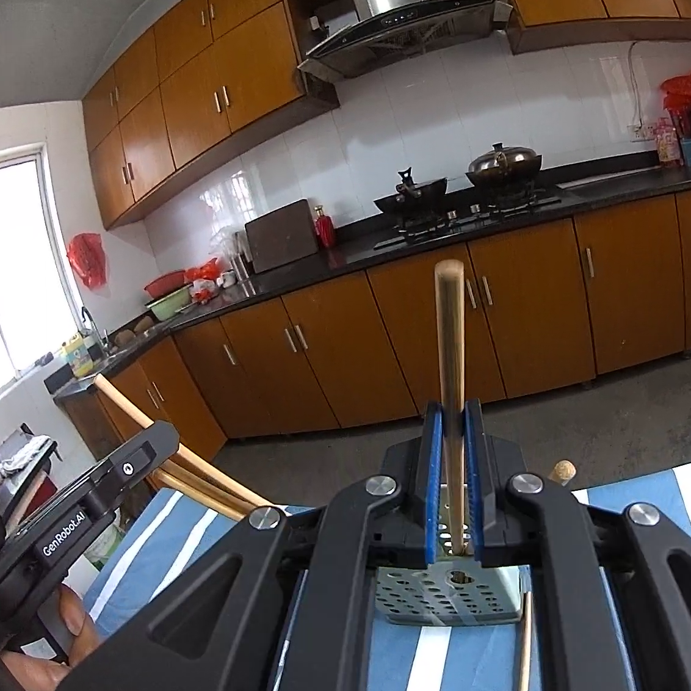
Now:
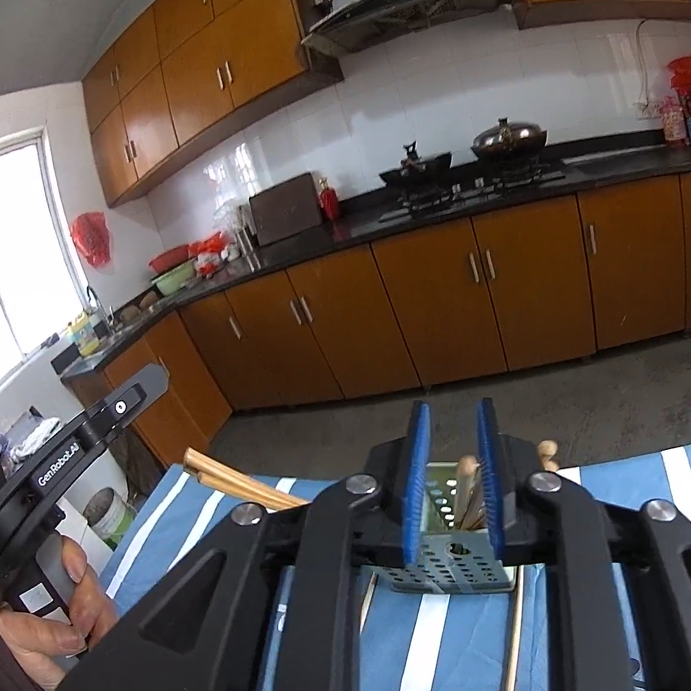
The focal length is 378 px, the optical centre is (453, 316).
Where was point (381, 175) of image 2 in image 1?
[377, 202]
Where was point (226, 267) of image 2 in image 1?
[222, 294]
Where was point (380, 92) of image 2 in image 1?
[376, 119]
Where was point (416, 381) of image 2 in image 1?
[413, 410]
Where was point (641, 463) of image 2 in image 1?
[650, 482]
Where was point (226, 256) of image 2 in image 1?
[221, 283]
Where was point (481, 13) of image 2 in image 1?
[476, 39]
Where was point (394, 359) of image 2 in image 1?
[391, 388]
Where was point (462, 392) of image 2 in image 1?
hidden
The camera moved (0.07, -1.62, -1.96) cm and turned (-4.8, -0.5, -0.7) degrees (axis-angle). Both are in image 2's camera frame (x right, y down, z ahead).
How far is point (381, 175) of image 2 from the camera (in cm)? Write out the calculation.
In image 1: (377, 202)
Lens distortion: too large to triangulate
Estimated depth ≈ 145.4 cm
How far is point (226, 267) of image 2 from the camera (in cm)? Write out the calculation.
In image 1: (222, 294)
Lens distortion: too large to triangulate
Estimated depth ≈ 177.2 cm
